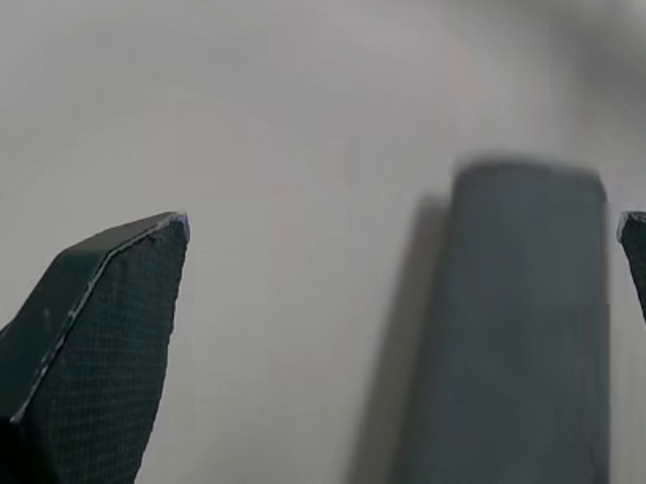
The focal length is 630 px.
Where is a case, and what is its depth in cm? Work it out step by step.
Location: (513, 351)
Endpoints: (415, 357), (608, 357)
Apparent size = 608 - 415 = 193 px
Real size: about 5.8 cm
Depth = focal length * real size / apparent size = 630 * 5.8 / 193 = 18.9 cm
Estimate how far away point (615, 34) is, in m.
0.343
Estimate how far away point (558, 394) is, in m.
0.174
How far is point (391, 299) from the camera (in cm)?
23.1
